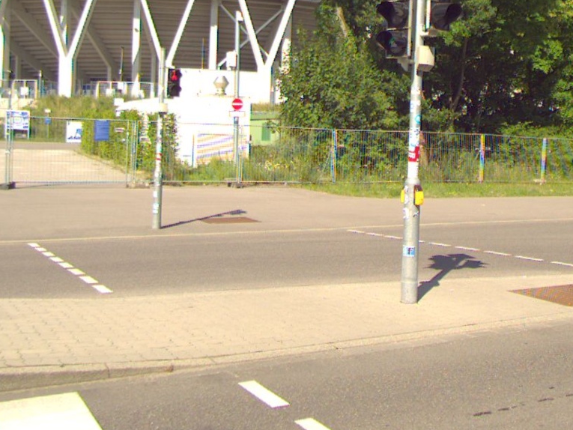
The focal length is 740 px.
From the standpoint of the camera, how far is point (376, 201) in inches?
787

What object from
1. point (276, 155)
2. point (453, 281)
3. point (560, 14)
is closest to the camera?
point (453, 281)

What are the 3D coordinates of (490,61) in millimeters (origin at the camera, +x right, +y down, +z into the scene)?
(10203, -7349, 35960)

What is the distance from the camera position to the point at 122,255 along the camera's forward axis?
10400mm

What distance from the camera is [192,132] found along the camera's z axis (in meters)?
32.7

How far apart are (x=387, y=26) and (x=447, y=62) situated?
26.7 meters

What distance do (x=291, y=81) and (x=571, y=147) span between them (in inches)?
554

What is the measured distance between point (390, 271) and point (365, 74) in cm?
2192

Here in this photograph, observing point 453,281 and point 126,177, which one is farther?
point 126,177

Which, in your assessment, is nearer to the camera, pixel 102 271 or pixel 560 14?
pixel 102 271

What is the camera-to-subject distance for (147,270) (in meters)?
8.83

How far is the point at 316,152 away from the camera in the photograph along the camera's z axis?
90.7 feet

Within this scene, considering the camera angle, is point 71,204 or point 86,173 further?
point 86,173

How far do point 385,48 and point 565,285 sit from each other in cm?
332

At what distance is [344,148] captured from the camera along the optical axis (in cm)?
2736

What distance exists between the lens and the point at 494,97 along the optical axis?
36.4 meters

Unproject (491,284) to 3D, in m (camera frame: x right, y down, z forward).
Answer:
(2.28, 0.73, 8.22)

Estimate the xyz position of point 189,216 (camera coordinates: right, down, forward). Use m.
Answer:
(-2.05, 0.01, 15.76)

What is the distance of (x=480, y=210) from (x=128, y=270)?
12165 millimetres

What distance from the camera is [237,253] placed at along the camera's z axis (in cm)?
1042

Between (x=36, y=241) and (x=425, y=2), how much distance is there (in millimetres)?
7609

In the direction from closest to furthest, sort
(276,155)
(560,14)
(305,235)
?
(305,235) → (276,155) → (560,14)

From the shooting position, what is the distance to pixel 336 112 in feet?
88.8
